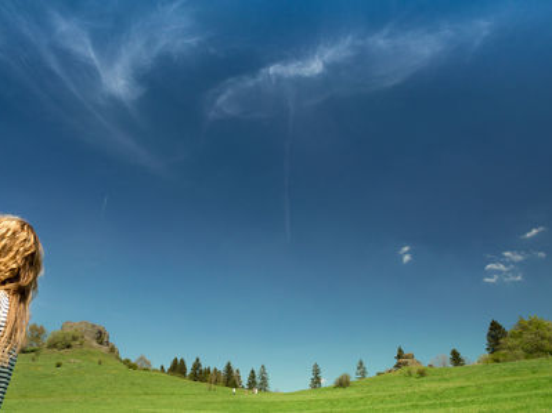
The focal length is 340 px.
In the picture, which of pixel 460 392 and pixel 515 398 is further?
pixel 460 392

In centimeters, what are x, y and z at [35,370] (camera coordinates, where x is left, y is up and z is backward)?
(3456, -2338, -4579)

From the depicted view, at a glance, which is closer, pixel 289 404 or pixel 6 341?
pixel 6 341

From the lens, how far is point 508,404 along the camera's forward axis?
52.9 feet

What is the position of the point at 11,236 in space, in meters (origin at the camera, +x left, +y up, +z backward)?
(1.94, -0.22, -2.33)

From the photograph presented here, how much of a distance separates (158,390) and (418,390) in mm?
31805

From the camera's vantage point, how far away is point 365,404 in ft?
88.1

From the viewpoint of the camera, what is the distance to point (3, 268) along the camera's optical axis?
2.17m

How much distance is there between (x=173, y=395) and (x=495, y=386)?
3367 centimetres

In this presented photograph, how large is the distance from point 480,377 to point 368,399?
11824mm

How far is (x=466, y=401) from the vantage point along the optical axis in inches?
788

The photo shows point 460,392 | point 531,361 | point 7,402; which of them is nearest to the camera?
point 460,392

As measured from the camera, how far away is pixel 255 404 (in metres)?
32.9

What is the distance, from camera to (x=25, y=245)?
2362mm

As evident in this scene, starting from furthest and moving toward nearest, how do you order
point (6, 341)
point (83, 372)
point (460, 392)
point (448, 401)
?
point (83, 372)
point (460, 392)
point (448, 401)
point (6, 341)

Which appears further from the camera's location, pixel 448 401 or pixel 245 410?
pixel 245 410

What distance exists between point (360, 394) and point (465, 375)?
1339cm

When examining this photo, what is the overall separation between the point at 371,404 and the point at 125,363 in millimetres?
54482

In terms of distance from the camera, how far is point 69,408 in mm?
26663

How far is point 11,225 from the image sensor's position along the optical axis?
2.40 meters

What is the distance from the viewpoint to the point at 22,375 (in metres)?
43.2

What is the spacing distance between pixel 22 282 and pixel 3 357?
48 cm

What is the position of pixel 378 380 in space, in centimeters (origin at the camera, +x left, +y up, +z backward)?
(-1342, -2356, -4817)
